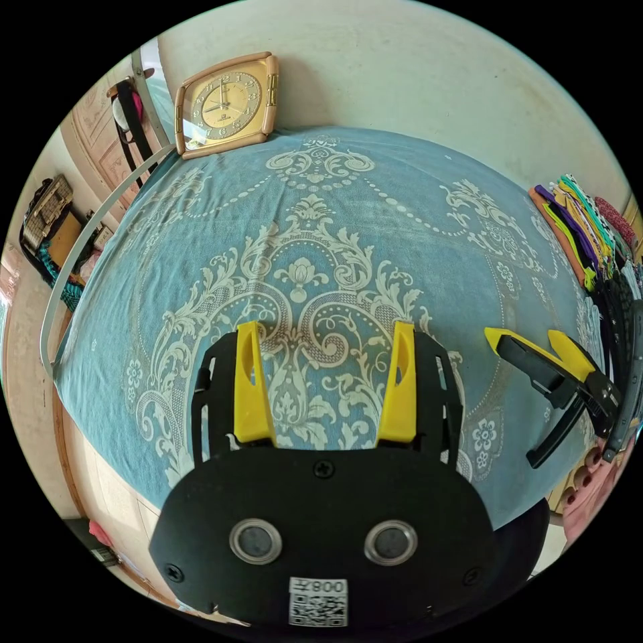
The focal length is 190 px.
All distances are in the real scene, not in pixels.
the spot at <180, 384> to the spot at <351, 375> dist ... 15.3 centimetres
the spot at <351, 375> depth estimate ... 14.2 centimetres
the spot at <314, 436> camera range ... 12.5 centimetres
